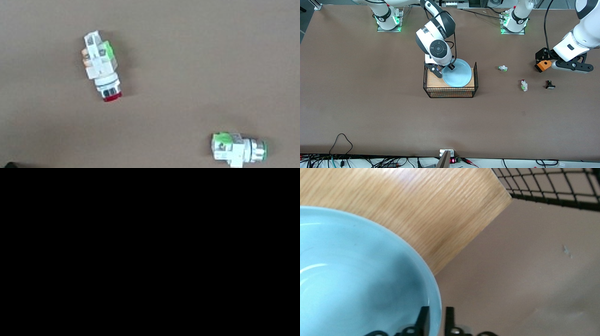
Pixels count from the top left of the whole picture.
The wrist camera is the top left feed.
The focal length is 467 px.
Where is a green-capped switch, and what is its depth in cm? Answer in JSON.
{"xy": [239, 151], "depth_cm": 54.8}
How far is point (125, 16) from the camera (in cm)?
55.8
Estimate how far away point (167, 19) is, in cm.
55.8
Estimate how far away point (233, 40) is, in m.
0.561
